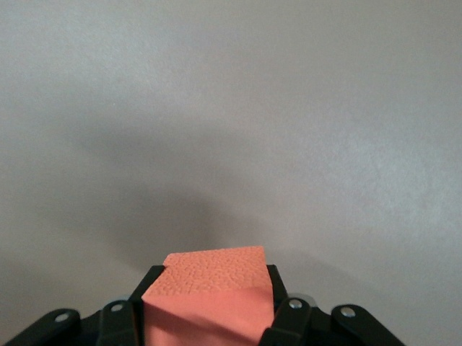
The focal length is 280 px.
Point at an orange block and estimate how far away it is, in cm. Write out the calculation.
Position in the image: (211, 298)
Opposite edges: (144, 302), (272, 294)
Size in the image = √((272 − 144)² + (302 − 294)²) = 128 px
Actual size ≈ 5.7 cm
Depth = focal length × actual size ÷ size in the image = 280 × 5.7 ÷ 128 = 12.5 cm
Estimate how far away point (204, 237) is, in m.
0.26
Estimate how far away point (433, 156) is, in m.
0.23
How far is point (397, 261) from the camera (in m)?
0.24
